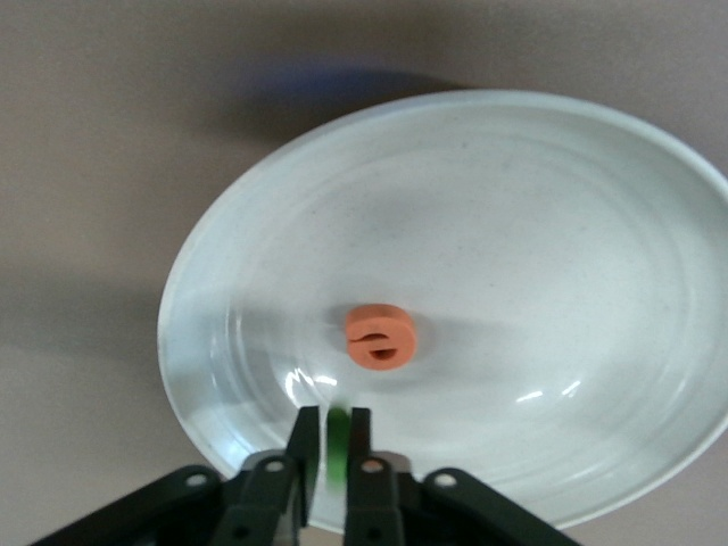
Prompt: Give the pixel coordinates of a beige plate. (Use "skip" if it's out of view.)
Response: (546, 228)

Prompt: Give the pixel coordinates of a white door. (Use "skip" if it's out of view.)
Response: skip

